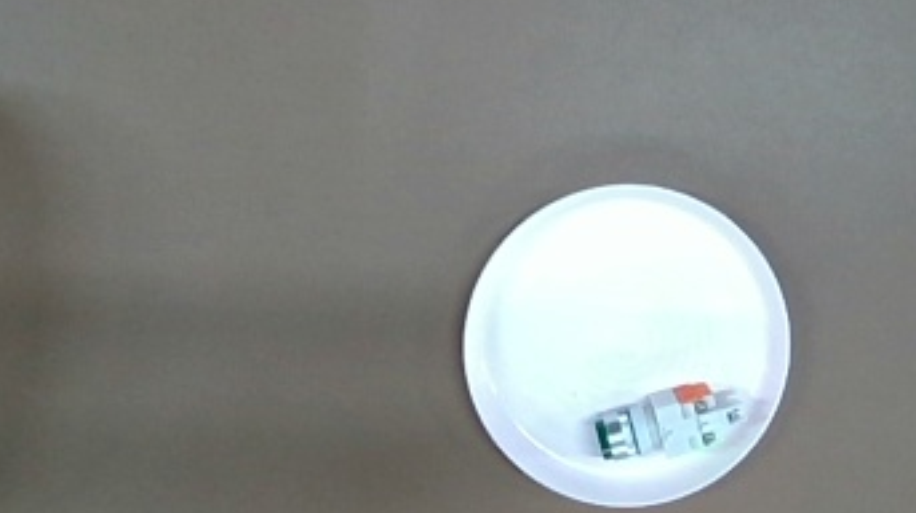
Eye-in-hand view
the plate, width
[mm]
About 186 millimetres, judging by the image.
Range to the plate? [mm]
Looks like 596 millimetres.
